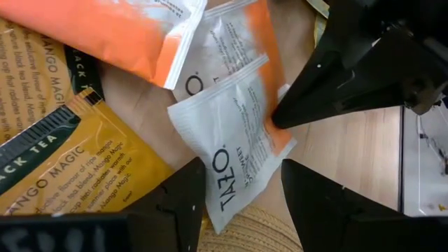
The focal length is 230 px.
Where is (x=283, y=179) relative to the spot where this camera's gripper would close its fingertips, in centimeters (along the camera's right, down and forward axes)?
(1.6, 0.4, -0.6)

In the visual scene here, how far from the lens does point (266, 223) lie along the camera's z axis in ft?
0.421

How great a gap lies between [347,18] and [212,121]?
0.085m

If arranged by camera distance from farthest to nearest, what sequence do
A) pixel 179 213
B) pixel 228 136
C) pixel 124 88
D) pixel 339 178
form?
pixel 339 178
pixel 228 136
pixel 124 88
pixel 179 213

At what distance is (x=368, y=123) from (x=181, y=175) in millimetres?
225

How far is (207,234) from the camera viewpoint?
0.105m

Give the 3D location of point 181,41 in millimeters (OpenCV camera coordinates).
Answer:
(-17, -33, 86)

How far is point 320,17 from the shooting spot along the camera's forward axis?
7.43 inches

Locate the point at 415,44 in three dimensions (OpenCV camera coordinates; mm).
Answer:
(76, -33, 89)

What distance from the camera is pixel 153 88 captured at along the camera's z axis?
0.097 m

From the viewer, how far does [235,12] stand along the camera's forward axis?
0.396 ft

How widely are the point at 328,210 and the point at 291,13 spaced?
0.151m

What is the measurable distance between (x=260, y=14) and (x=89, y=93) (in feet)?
0.342

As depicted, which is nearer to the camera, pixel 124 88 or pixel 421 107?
pixel 124 88

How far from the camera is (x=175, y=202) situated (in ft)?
0.213

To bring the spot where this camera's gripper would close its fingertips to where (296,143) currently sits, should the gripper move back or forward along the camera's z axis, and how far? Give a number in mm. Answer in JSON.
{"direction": "forward", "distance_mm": 46}

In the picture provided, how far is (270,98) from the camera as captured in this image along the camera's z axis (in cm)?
13.6

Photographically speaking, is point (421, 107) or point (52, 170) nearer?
point (52, 170)

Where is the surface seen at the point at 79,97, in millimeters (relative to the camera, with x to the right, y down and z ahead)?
(-51, -11, 78)

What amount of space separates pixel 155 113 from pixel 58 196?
0.045 metres

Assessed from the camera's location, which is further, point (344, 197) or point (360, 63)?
point (360, 63)

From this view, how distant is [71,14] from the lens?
74 mm

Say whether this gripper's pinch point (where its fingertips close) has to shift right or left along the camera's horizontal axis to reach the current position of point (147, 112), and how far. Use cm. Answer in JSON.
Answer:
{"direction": "left", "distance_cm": 4.3}

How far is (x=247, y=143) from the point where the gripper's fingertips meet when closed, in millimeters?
15

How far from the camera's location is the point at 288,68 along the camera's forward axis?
159mm

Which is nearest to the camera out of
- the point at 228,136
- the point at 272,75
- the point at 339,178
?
the point at 228,136

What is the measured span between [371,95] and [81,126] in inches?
5.47
